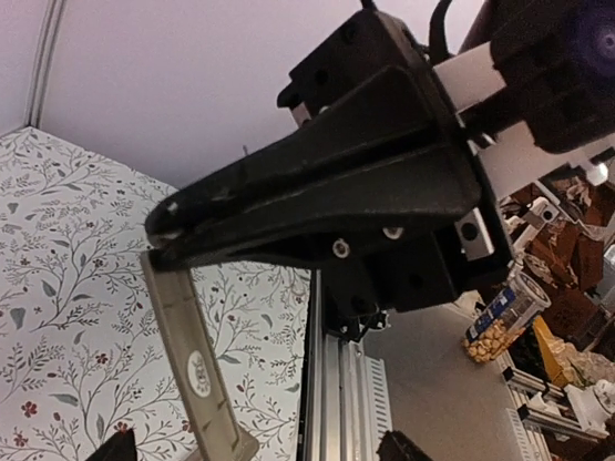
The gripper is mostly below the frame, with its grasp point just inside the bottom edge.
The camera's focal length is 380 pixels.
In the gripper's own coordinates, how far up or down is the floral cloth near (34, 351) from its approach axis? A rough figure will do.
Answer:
16 cm down
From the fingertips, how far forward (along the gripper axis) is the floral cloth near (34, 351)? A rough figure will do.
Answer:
22 cm
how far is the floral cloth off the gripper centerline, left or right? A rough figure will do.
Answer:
24 cm to the left
